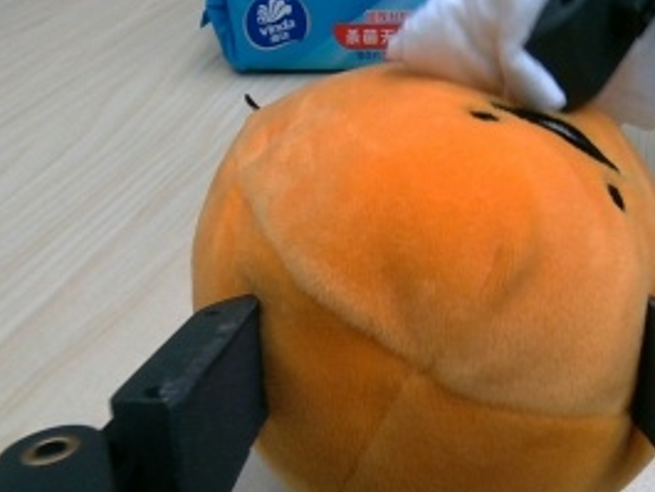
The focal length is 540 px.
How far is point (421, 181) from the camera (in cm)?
7.5
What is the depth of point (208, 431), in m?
0.07
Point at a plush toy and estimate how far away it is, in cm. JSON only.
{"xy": [441, 226], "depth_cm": 7.3}
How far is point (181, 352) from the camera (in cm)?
7.2
